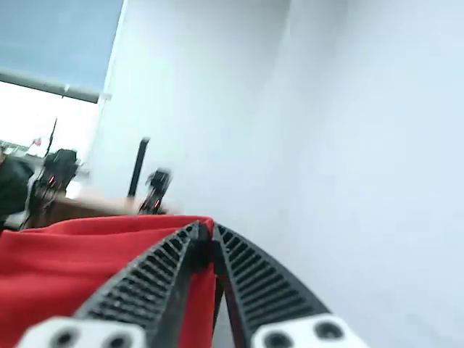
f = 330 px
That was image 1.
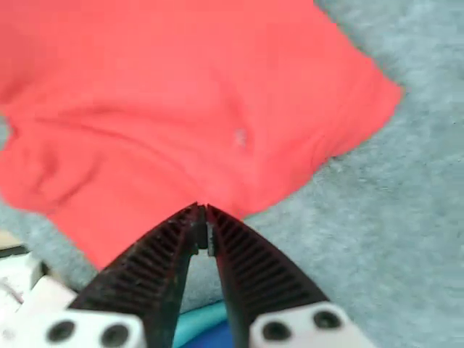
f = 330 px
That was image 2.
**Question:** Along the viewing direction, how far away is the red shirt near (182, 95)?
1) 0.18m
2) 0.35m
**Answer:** 1

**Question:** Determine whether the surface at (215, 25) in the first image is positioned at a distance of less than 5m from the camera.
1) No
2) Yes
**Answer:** 2

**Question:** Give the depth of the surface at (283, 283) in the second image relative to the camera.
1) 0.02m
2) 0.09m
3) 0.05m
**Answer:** 2

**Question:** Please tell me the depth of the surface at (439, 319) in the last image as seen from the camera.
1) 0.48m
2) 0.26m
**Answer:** 2

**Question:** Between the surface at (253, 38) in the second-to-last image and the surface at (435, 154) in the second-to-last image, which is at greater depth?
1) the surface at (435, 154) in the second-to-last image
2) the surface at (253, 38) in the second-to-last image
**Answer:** 2

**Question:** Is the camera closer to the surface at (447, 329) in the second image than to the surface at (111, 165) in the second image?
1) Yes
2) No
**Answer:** 2

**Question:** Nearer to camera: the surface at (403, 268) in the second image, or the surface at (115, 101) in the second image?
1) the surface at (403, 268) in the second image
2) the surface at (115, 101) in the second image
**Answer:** 2

